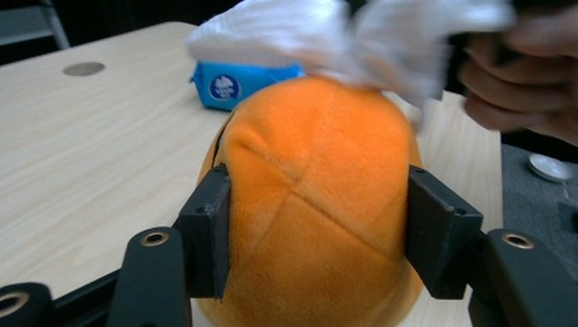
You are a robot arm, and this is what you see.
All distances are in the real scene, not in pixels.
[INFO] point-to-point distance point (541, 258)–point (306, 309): 6 centimeters
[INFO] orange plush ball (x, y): (314, 205)
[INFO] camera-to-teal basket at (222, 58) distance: Can't see any teal basket
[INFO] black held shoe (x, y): Not in frame
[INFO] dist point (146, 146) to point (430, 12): 26 centimeters
